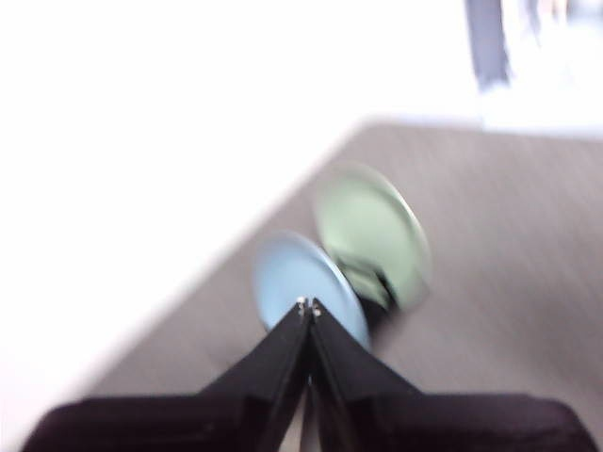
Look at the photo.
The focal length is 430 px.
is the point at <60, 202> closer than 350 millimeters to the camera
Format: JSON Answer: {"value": false}
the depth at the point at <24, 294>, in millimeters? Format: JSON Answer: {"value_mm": 683}
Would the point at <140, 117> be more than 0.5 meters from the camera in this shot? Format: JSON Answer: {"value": true}
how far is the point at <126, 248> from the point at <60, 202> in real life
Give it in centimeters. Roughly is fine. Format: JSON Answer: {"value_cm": 14}
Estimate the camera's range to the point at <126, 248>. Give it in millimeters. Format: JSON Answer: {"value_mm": 793}
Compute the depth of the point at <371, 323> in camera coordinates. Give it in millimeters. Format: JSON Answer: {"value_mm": 654}
